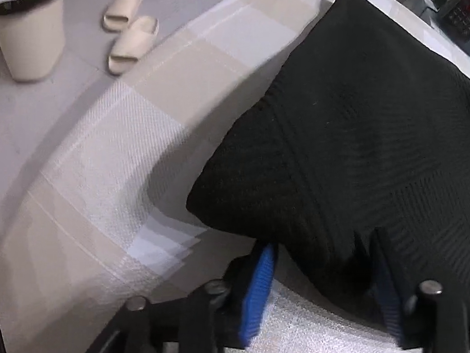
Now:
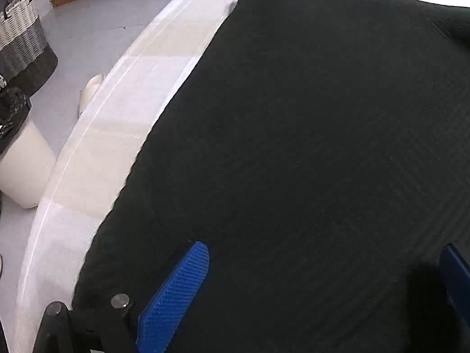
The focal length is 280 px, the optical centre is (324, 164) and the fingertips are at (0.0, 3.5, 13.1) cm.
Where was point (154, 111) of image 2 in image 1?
[255, 58]
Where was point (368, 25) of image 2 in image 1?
[424, 74]
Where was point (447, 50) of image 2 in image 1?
[467, 119]
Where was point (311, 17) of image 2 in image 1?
[387, 48]
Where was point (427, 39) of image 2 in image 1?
[458, 104]
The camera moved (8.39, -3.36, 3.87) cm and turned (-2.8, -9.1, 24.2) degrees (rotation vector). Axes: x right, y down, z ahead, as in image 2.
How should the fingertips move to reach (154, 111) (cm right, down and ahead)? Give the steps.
Match in image 1: (255, 58)
Lens distortion: too large to triangulate
Depth by eye ≈ 19.4 cm
Right of the camera ≈ -13.8 cm
Down from the camera ≈ -4.4 cm
From the fingertips = (right, down, depth) − fingertips = (-13.8, -4.4, 19.4) − (0.0, 3.5, 13.1) = (-13.8, -7.9, 6.3) cm
Between the fingers? no
